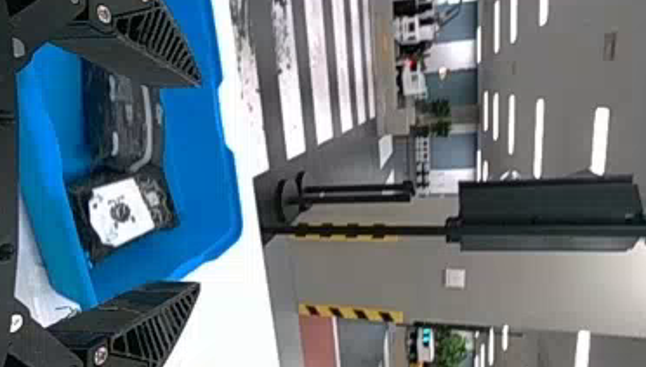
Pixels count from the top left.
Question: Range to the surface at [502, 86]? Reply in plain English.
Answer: The camera sees the surface at [502, 86] at a depth of 859.9 cm.

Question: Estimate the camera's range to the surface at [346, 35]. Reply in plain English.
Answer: The z-distance from the camera to the surface at [346, 35] is 448.7 cm.

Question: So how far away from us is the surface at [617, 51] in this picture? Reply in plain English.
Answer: The z-distance from the camera to the surface at [617, 51] is 339.0 cm.

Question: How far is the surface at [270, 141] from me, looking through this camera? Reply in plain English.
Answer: The surface at [270, 141] sits 251.3 cm from the camera.

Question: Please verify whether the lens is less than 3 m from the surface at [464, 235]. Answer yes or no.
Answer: yes

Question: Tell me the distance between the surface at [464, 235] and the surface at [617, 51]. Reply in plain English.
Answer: The surface at [464, 235] and the surface at [617, 51] sit about 311.0 cm from each other.

